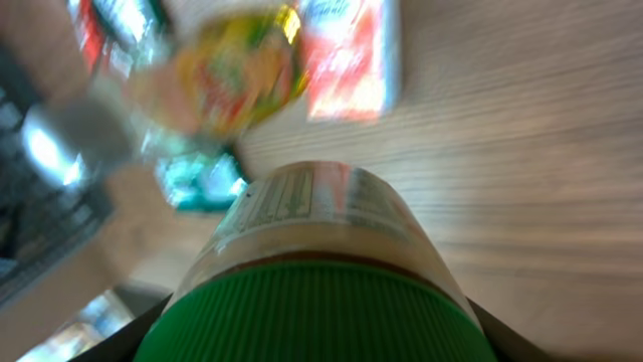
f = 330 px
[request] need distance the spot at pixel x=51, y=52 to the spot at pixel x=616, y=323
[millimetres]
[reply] 634 mm
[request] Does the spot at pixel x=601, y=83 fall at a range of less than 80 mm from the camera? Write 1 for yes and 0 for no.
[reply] 0
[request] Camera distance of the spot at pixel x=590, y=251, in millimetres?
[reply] 199 mm
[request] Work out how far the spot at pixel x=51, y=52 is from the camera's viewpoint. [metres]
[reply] 0.417 m
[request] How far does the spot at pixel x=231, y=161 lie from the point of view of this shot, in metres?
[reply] 0.325 m
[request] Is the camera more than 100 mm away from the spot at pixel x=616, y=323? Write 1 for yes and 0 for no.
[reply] 1
